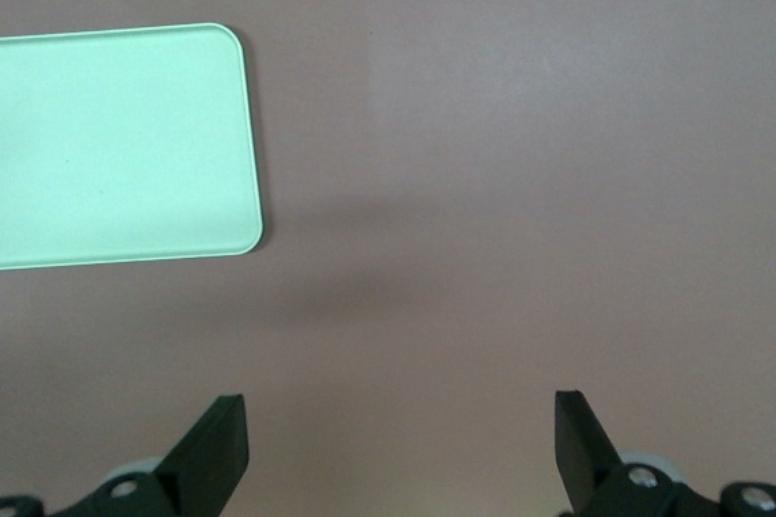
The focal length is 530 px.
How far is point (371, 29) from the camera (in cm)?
59.0
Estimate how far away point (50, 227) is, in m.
0.623
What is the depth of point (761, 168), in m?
0.608
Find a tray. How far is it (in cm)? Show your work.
Location: (126, 151)
Endpoints: (117, 30), (131, 259)
Apparent size = √((131 − 117)² + (259 − 30)²) = 229 px
Actual size ≈ 26.6 cm
Distance = focal length × actual size ÷ apparent size = 530 × 26.6 ÷ 229 = 61.6 cm
